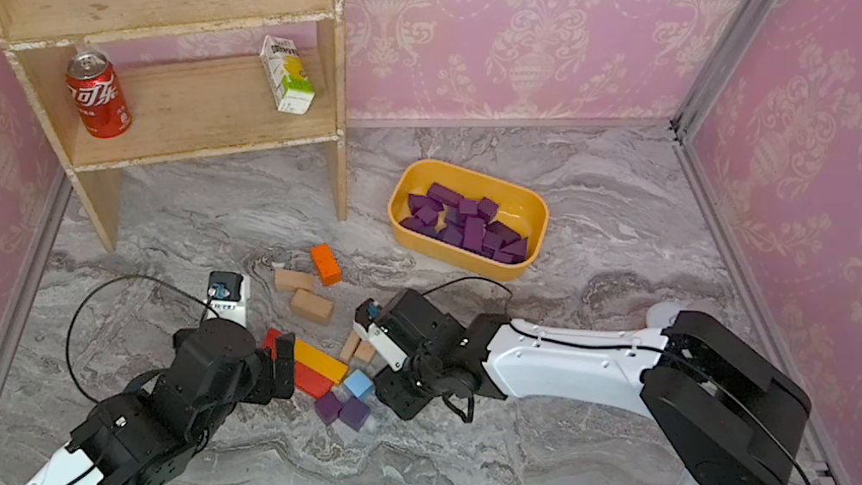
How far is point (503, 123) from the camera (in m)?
1.25
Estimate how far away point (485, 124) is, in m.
1.25
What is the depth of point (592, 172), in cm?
115.9
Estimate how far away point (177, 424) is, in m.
0.58
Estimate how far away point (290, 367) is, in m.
0.71
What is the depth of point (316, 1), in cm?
76.5
